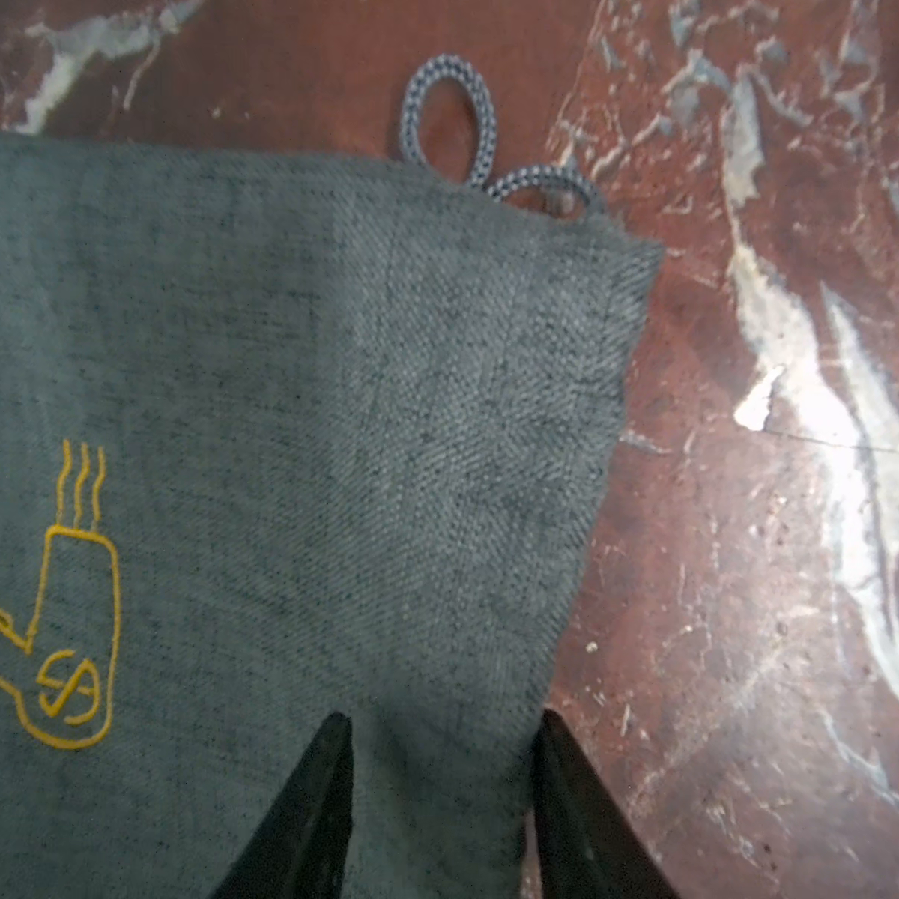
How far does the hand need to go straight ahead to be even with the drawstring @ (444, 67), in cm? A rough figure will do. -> 6
